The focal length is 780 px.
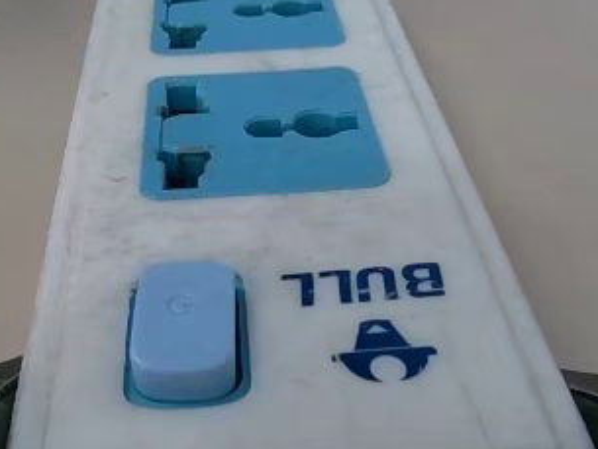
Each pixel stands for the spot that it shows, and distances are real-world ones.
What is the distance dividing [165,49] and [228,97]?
0.021m

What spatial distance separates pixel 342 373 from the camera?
0.252 ft

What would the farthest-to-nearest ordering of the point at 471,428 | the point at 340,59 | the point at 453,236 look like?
1. the point at 340,59
2. the point at 453,236
3. the point at 471,428

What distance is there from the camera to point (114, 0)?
0.502 ft

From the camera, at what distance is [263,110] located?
11.7cm

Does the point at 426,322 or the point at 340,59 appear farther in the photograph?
the point at 340,59

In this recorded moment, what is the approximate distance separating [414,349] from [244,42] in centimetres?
7.5

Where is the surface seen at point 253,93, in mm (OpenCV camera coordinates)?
(-7, -20, 121)

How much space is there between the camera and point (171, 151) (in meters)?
0.107

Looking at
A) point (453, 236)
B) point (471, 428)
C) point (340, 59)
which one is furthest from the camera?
point (340, 59)

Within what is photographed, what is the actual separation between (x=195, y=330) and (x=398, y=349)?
0.068 feet

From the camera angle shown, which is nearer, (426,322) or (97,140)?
(426,322)

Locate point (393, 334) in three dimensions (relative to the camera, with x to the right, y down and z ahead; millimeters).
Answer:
(10, 11, 81)

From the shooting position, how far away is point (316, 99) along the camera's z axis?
120mm

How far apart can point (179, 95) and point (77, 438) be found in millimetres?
67

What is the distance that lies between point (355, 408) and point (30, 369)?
0.033 metres

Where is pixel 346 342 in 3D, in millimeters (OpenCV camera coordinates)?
(5, 12, 80)

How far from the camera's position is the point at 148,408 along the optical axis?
0.237 feet

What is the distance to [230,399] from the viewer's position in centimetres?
7.4

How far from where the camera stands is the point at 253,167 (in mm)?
105

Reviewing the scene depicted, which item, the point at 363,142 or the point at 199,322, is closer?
the point at 199,322

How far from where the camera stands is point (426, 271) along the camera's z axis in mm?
89
